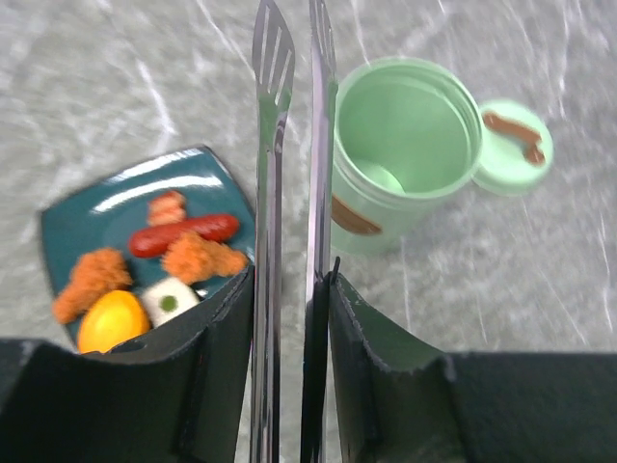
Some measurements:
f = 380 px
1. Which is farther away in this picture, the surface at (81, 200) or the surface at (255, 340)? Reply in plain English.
Seen from the camera, of the surface at (81, 200) and the surface at (255, 340) the further one is the surface at (81, 200).
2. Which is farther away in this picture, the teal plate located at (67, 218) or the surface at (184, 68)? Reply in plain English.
Seen from the camera, of the teal plate located at (67, 218) and the surface at (184, 68) the further one is the surface at (184, 68).
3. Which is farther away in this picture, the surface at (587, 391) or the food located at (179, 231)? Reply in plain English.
Seen from the camera, of the surface at (587, 391) and the food located at (179, 231) the further one is the food located at (179, 231).
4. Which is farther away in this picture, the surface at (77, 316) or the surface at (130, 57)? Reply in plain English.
Seen from the camera, of the surface at (77, 316) and the surface at (130, 57) the further one is the surface at (130, 57).
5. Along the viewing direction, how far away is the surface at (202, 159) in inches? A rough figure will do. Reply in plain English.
The distance from the camera to the surface at (202, 159) comes out to 15 inches.
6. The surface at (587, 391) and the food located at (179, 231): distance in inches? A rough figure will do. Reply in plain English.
A straight line from the surface at (587, 391) to the food located at (179, 231) would be 13 inches long.
